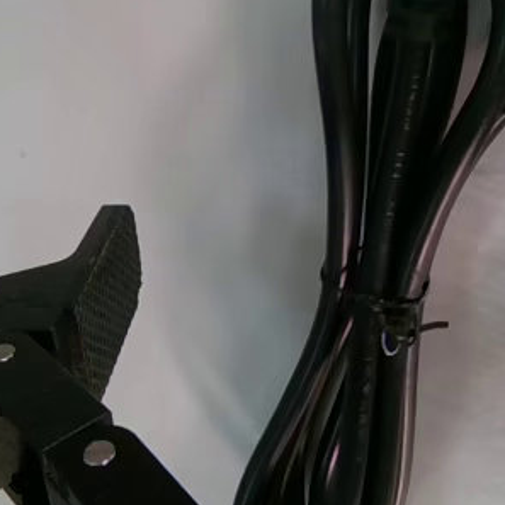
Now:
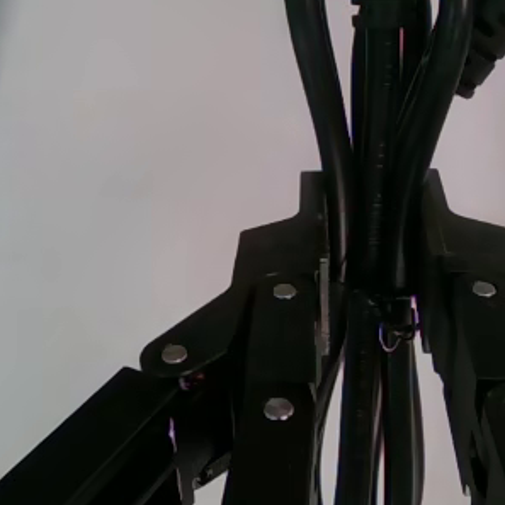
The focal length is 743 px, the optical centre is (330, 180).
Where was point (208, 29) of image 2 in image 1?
out of view
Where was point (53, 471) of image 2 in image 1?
on the gripper
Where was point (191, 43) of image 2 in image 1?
out of view
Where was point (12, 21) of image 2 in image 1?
out of view
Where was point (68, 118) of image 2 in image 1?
out of view
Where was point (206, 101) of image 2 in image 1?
out of view
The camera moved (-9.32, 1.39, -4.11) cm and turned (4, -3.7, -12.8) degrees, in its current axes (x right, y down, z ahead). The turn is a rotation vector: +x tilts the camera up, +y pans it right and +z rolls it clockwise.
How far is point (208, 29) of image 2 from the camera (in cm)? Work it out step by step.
Match in image 1: out of view, so can't triangulate
Depth ≈ 29.0 cm
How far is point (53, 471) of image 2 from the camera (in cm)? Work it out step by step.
Match in image 1: it moves with the camera, so can't triangulate
Depth ≈ 8.6 cm
